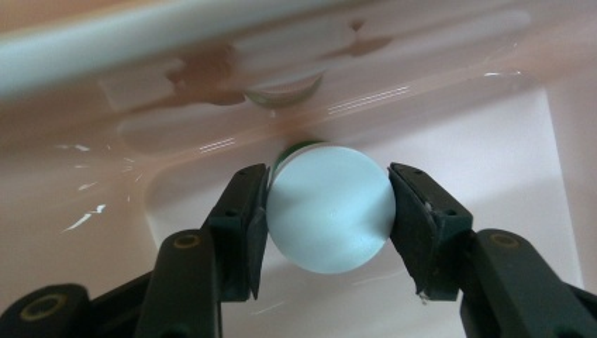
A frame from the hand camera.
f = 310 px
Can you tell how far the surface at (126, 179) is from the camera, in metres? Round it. 0.14 metres
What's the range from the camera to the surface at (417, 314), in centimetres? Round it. 16 centimetres
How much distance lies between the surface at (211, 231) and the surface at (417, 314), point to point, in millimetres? 135 millimetres
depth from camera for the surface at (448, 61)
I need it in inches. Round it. 6 inches
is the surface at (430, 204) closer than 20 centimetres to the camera yes
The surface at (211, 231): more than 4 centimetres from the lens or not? yes
